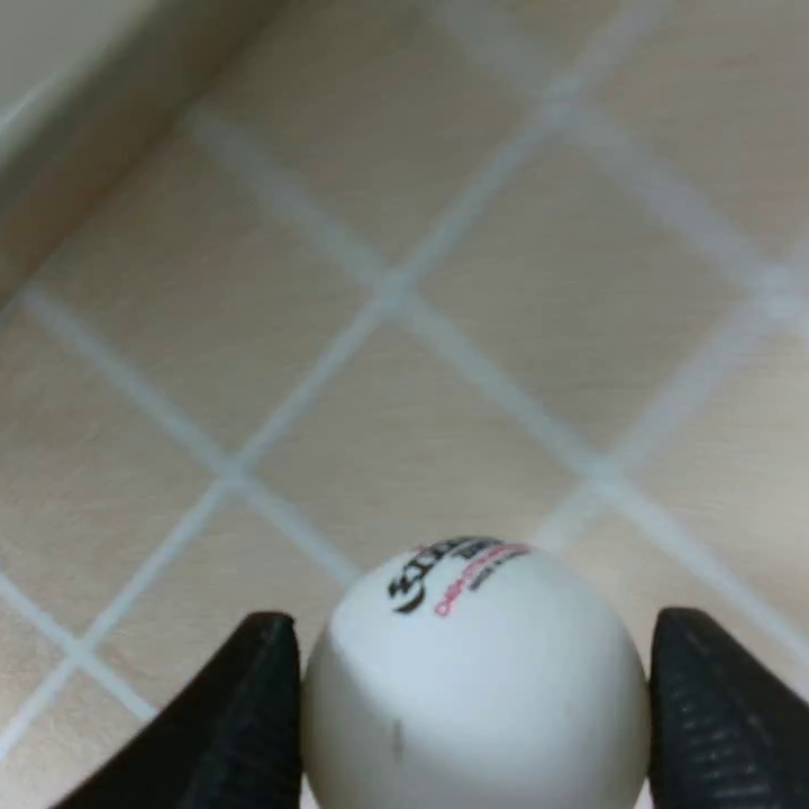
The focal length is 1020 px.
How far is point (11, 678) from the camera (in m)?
0.17
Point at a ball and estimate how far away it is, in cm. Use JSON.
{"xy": [474, 683], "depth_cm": 9.6}
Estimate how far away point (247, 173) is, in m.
0.16
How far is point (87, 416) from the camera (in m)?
0.17
